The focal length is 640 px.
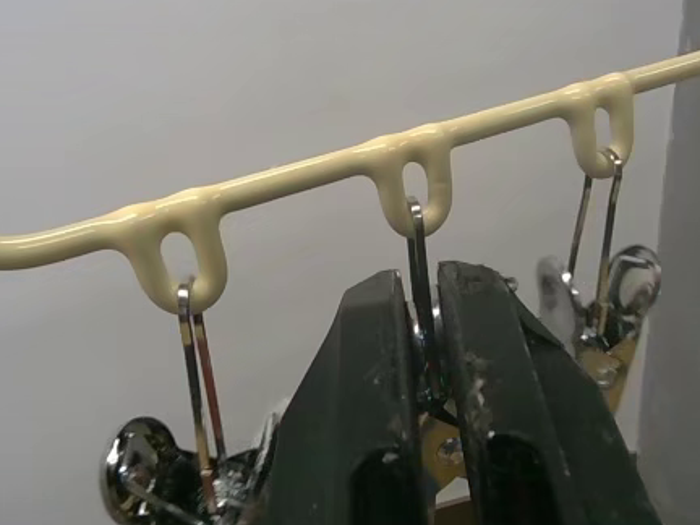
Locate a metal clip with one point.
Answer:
[415,281]

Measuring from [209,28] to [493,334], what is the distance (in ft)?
2.372

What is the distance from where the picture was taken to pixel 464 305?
0.083 metres

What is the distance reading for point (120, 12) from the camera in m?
0.702

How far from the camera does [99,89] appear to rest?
72.3 cm

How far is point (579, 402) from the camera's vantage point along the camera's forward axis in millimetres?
70

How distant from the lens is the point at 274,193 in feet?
0.386

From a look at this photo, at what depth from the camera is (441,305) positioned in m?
0.090

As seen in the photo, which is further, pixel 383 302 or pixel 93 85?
pixel 93 85

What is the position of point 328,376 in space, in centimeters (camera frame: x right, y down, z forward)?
(-0.2, 1.3, 7.6)

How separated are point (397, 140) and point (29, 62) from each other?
71.0 cm

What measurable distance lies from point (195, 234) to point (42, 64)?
2.285 ft

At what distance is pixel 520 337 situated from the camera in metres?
0.075

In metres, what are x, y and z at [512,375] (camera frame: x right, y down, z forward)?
(0.018, 0.012, 0.069)

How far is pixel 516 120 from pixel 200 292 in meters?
0.072

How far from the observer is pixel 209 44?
728mm

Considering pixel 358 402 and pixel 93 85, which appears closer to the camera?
pixel 358 402

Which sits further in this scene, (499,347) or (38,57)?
(38,57)
